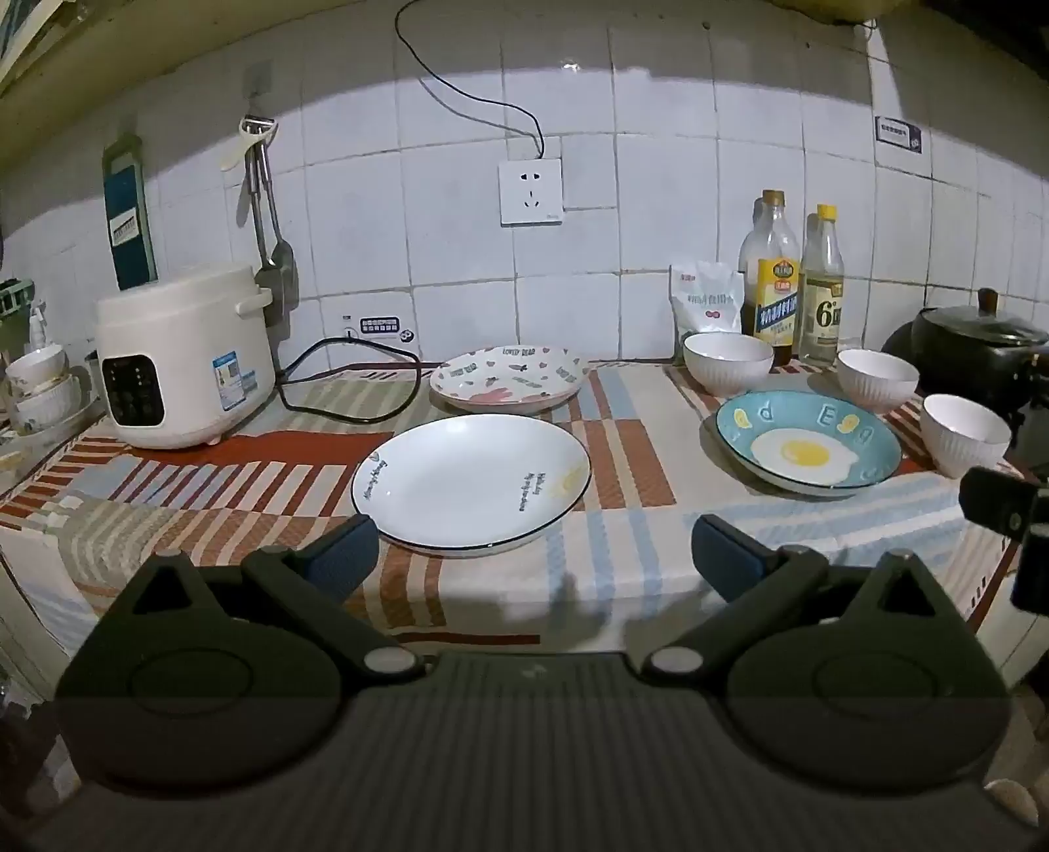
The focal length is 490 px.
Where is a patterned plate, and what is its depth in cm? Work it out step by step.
Location: (509, 379)
Endpoints: (429, 380), (583, 380)
Size in the image = 583 - 429 = 154 px
Physical size: about 19.4 cm
Distance from the camera = focal length * physical size / size in the image = 490 * 19.4 / 154 = 61.7 cm
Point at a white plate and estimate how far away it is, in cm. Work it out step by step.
Location: (471, 485)
Endpoints: (351, 498), (592, 472)
Size in the image = sqrt((592 - 351)^2 + (498 - 472)^2) = 242 px
Physical size: about 20.0 cm
Distance from the camera = focal length * physical size / size in the image = 490 * 20.0 / 242 = 40.5 cm
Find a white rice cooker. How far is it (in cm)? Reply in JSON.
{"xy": [181, 367], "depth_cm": 46.3}
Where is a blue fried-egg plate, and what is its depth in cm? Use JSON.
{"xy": [808, 440], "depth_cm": 45.5}
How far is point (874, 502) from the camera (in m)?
0.36
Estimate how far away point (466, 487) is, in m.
0.43
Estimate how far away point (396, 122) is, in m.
0.59
